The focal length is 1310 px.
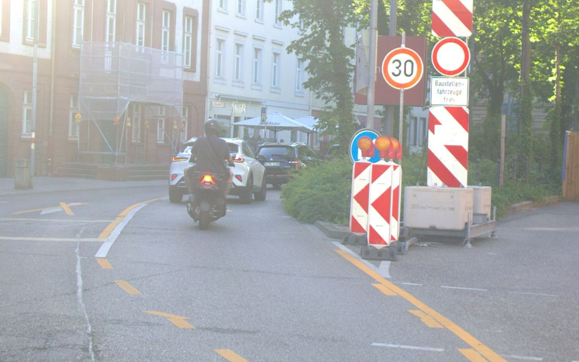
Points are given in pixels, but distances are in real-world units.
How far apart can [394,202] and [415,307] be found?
5268mm

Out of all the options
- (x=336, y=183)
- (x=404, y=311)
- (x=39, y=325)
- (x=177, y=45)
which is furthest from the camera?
(x=177, y=45)

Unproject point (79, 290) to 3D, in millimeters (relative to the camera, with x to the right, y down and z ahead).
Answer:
(-1875, 972, 11760)

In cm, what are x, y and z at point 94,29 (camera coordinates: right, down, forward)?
(-730, -564, 4907)

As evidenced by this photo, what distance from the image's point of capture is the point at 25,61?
146ft

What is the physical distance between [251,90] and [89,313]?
178 ft

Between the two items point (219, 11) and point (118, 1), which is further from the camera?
point (219, 11)

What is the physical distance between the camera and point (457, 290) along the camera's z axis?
1284 cm

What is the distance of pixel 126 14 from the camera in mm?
51508

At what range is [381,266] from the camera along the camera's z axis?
14.8 metres

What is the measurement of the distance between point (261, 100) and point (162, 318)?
55.9 m

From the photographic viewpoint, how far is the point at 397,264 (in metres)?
15.4

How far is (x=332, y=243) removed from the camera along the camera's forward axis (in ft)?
59.2

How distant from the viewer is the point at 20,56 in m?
44.3

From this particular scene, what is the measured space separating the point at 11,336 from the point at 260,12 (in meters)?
56.7

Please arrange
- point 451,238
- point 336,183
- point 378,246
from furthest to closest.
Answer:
point 336,183
point 451,238
point 378,246

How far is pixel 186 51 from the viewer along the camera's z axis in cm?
5219

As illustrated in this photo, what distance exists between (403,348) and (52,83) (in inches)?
1517

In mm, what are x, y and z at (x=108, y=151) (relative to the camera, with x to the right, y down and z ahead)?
(-6869, -1108, 49802)

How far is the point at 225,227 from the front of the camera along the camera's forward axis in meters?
19.9

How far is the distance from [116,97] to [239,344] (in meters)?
39.9

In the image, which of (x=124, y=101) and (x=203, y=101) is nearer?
(x=124, y=101)

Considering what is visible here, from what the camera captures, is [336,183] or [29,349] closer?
[29,349]
